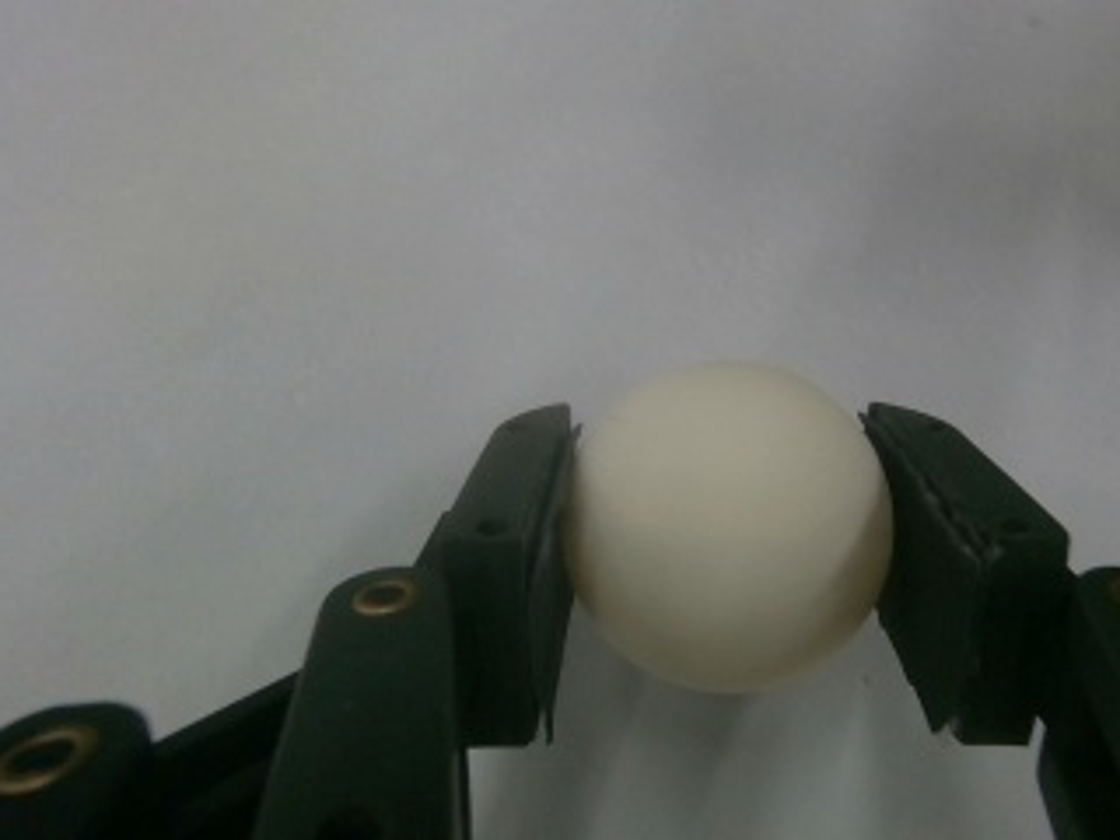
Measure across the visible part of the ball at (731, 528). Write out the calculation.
Real size ≈ 3.2 cm
Endpoints: (575, 528), (890, 528)
Size in pixels = 890 - 575 = 315 px
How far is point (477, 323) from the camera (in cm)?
14.5
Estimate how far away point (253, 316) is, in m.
0.140
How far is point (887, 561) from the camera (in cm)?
8.1
